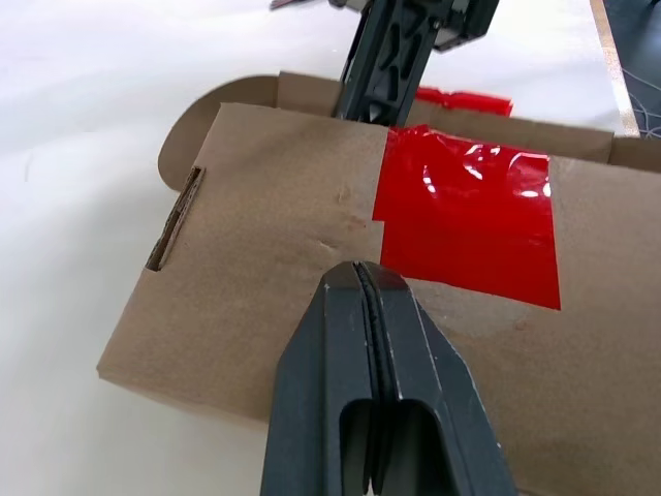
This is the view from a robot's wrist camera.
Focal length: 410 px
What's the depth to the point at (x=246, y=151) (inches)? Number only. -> 4.9
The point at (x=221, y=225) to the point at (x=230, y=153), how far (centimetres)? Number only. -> 2.6
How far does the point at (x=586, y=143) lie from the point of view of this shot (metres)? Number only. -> 0.157
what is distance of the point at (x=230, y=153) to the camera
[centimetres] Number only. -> 12.4
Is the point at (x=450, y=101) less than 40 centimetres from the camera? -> yep
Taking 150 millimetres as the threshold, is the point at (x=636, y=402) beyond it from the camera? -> nope
